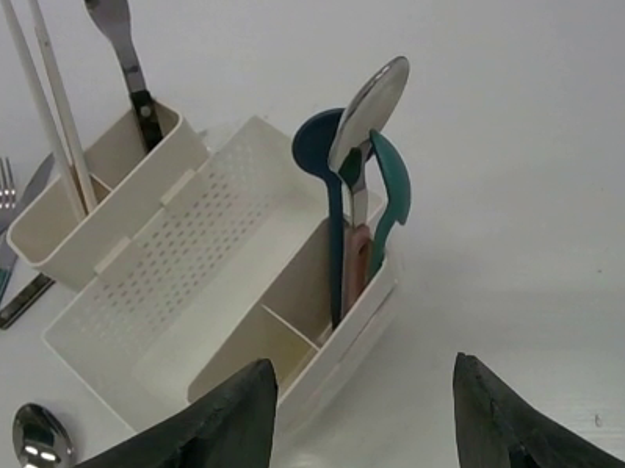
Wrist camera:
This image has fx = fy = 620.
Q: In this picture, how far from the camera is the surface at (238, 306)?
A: Around 18.8 in.
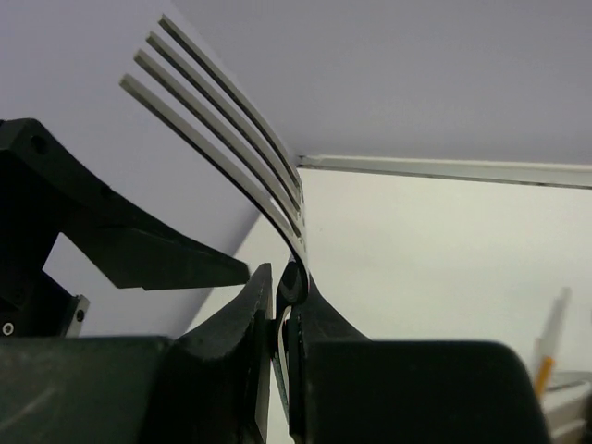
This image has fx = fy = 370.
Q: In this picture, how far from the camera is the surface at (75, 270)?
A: Around 23.3 in.
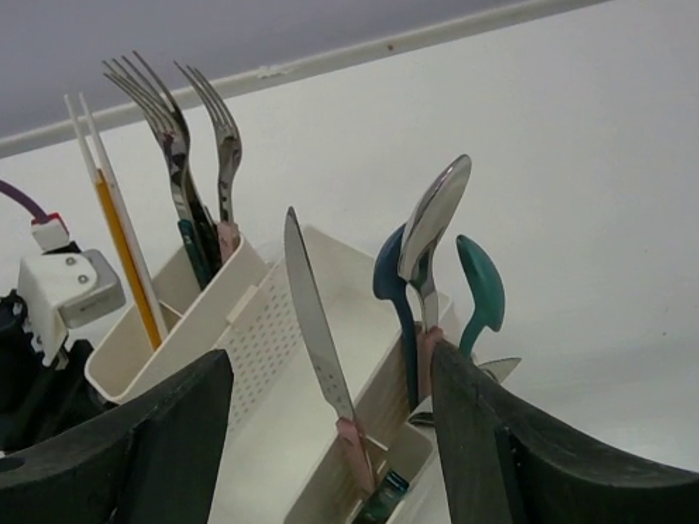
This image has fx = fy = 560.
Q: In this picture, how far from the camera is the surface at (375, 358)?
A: Around 16.9 in.
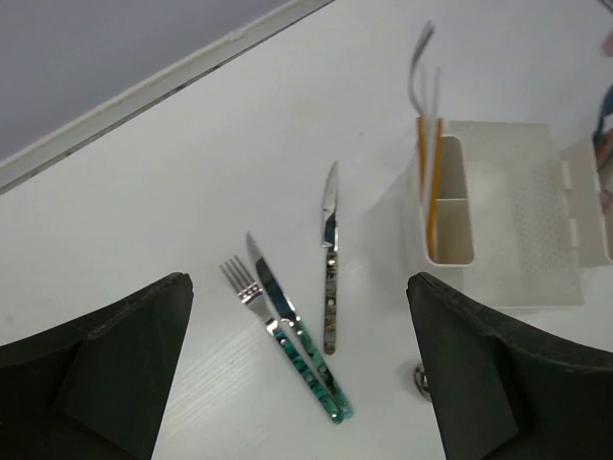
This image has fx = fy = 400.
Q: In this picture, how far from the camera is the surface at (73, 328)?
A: Around 3.6 in.
